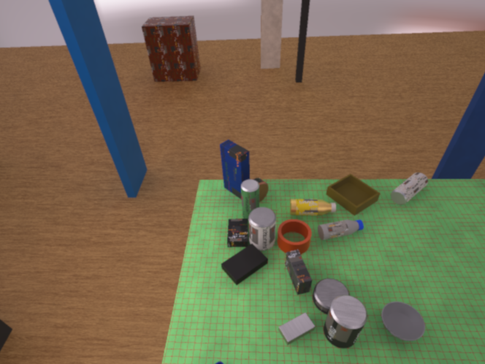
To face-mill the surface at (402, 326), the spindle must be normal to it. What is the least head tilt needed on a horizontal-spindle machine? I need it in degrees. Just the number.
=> 90
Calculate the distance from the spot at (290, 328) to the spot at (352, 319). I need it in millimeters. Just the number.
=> 148
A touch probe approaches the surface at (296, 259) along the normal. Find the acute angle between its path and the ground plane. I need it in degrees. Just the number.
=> 90
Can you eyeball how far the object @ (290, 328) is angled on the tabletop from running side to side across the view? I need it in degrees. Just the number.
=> 27
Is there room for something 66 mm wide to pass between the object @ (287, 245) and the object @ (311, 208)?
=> No.
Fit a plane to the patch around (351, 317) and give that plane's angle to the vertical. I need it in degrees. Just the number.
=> 90
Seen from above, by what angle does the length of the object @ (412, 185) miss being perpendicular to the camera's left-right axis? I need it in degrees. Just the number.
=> 52
